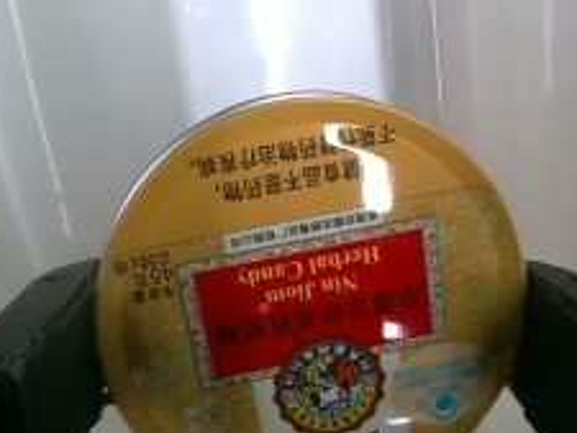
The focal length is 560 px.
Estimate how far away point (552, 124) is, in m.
0.190
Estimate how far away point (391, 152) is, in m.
0.081
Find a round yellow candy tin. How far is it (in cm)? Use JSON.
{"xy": [311, 290], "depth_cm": 8.4}
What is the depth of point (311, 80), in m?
0.175
